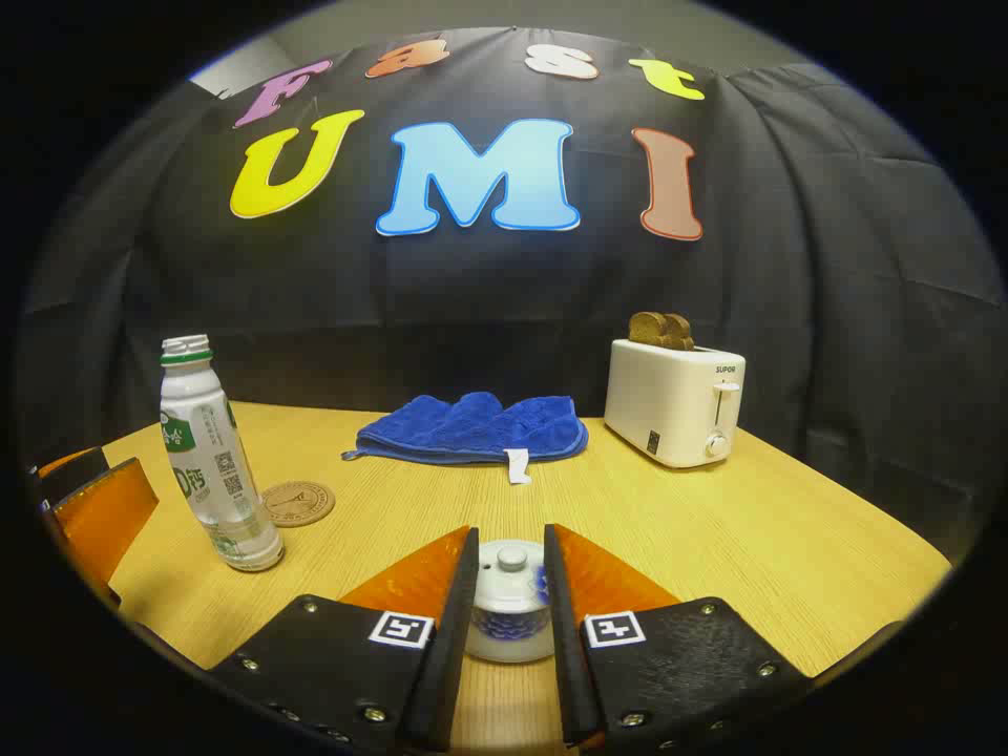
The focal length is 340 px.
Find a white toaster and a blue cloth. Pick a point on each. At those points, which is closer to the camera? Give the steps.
White toaster: at (674, 390), depth ≈ 37.1 cm
Blue cloth: at (436, 432), depth ≈ 41.5 cm
Compare the depths: 37.1 < 41.5
Answer: white toaster
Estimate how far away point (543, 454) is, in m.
0.398
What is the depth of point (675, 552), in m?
0.214
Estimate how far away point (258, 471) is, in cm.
31.9
